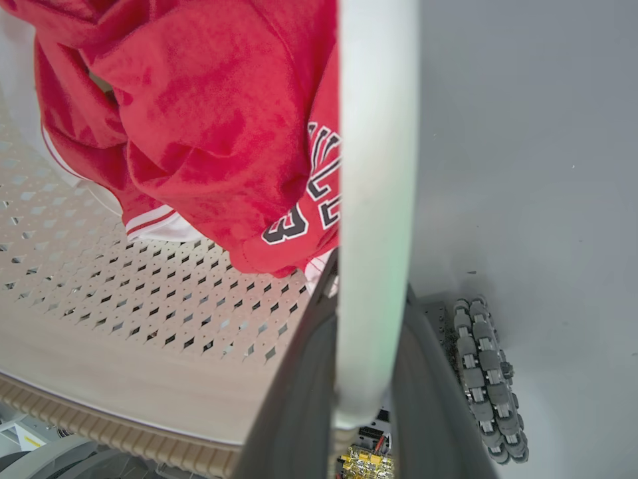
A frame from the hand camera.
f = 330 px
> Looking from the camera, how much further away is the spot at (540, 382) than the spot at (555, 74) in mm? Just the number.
130
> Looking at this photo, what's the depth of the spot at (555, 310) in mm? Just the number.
425
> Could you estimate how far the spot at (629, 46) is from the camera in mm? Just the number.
309
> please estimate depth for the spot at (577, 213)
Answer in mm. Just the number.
374
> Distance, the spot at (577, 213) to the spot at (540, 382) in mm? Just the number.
277
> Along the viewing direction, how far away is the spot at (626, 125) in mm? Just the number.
330
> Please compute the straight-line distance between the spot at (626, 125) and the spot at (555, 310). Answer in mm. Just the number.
252
